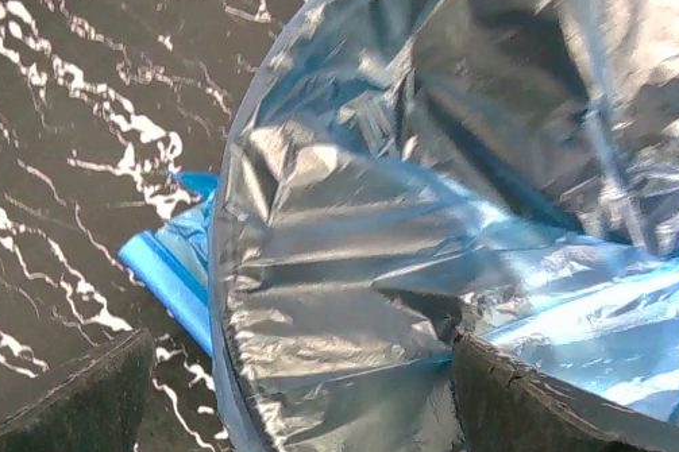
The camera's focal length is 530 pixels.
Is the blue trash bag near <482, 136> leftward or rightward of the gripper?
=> Right, that's it.
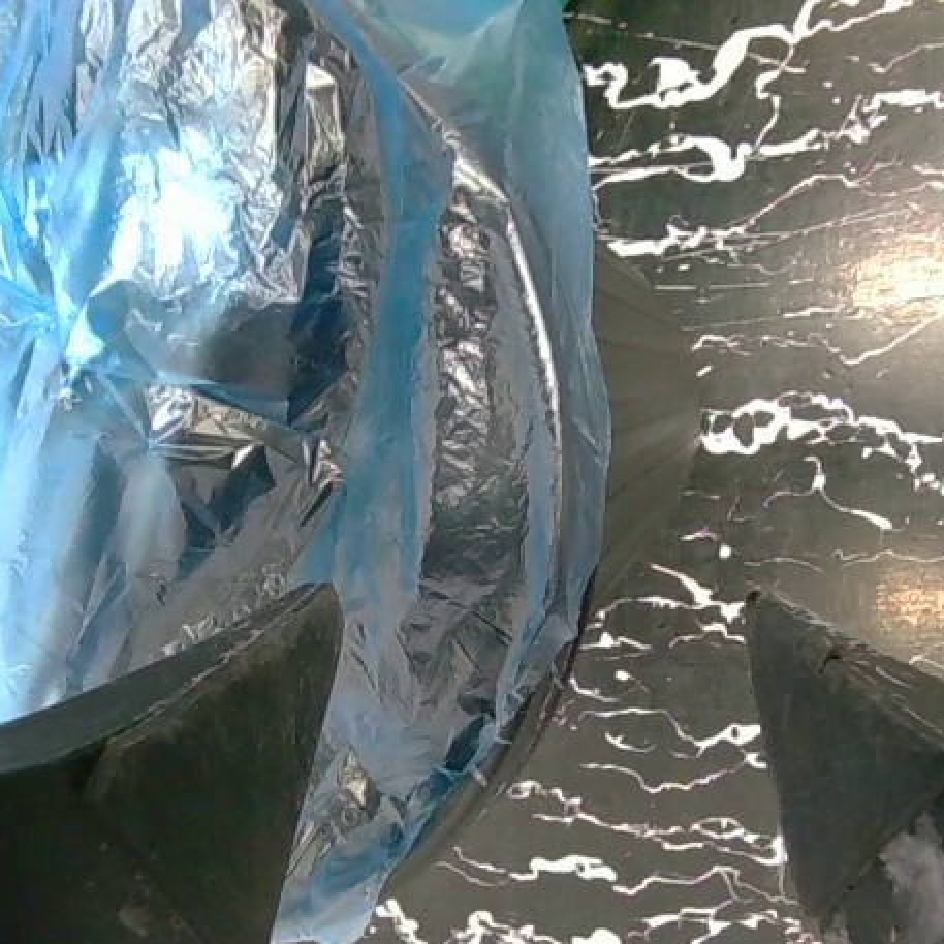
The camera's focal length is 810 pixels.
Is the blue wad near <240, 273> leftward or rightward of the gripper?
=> Left, that's it.
